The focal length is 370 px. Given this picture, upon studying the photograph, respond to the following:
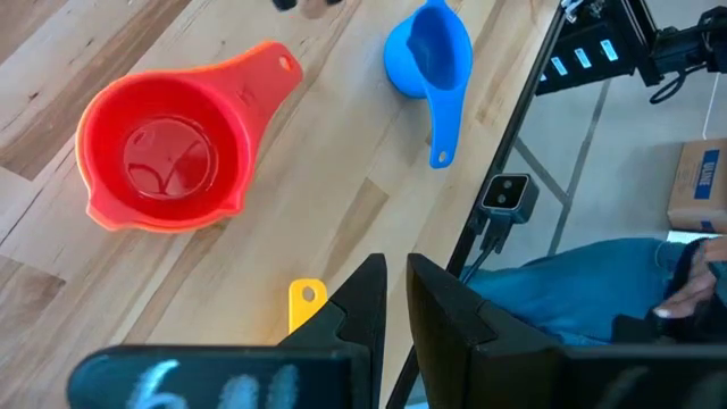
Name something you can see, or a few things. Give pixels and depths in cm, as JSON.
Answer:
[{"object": "red cup", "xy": [159, 148], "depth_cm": 22.7}]

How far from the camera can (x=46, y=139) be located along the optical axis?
0.21m

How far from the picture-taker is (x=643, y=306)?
24.06 inches

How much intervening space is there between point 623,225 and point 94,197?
10.248ft

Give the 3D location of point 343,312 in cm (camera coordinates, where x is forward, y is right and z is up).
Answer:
(6.9, -0.4, -2.0)

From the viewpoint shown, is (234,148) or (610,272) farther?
(610,272)

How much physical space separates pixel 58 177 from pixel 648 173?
139.46 inches

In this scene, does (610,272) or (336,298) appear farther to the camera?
(610,272)

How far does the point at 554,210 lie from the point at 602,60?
1.59 meters

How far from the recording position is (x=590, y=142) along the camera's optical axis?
2.32m

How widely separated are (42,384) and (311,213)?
0.19 meters

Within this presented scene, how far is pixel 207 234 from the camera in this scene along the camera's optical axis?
25.4cm

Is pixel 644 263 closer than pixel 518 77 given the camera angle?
No

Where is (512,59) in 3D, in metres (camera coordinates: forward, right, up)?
(0.446, 0.179, 0.181)

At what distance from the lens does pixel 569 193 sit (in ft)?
7.15

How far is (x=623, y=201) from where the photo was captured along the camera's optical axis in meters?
2.60

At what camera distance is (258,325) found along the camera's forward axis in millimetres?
274

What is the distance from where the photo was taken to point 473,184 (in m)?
0.41
